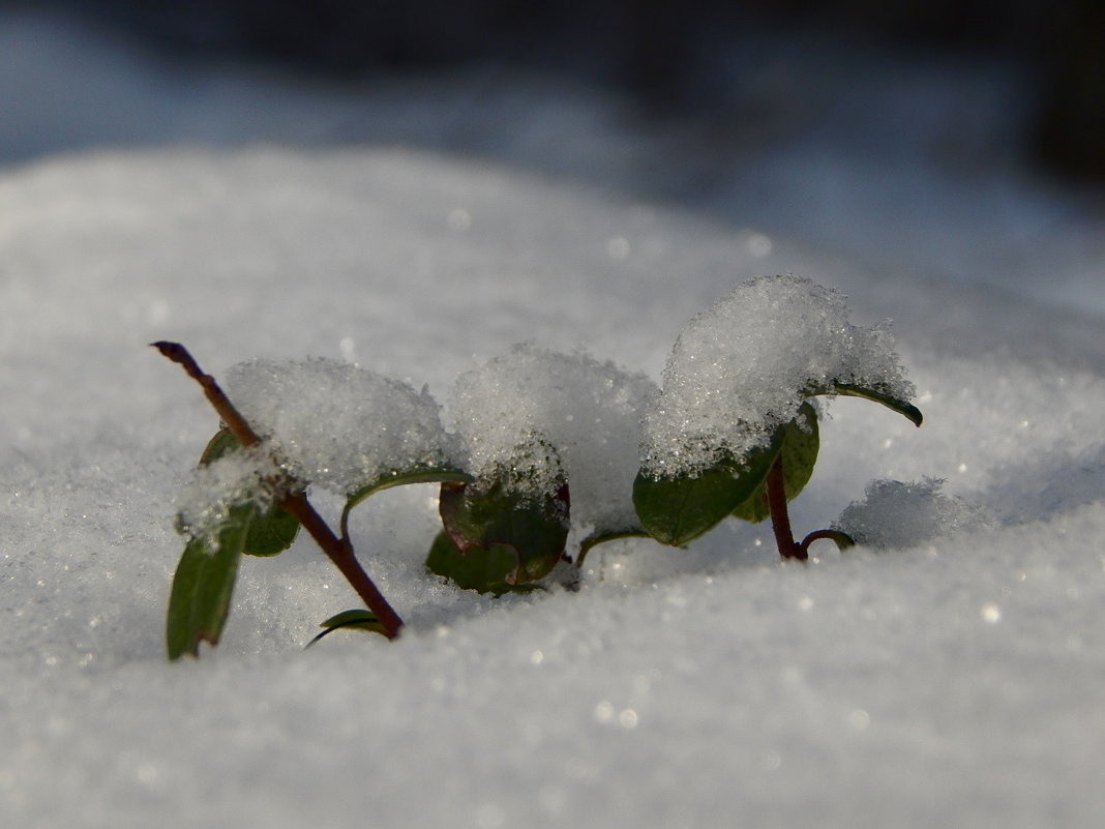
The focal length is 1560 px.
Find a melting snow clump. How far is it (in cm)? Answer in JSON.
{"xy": [758, 371], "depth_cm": 16.4}
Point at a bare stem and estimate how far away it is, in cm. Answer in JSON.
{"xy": [296, 499], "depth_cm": 15.8}
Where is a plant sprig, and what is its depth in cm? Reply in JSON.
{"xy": [539, 471], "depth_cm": 17.2}
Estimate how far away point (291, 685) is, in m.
0.143
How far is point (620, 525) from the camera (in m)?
0.180
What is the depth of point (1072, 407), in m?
0.206
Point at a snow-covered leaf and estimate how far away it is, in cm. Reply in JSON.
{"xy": [206, 586], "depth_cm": 14.7}
